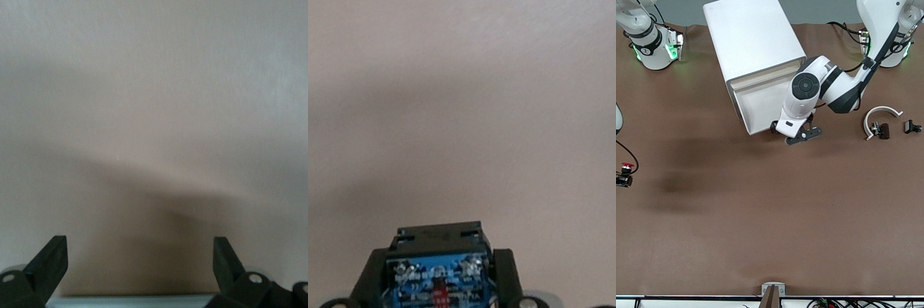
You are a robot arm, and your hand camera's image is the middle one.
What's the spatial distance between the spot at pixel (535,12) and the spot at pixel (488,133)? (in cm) They're about 9.5cm apart.
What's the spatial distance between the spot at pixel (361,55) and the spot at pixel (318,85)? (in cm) They're about 3.9cm apart.
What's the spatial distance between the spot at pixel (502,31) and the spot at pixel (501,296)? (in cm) They're about 21.5cm apart.
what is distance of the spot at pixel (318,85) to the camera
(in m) It's about 0.310m away.
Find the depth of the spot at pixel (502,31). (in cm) It's roughly 29.8cm from the lens.
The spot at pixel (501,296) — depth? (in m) Depth: 0.129m.
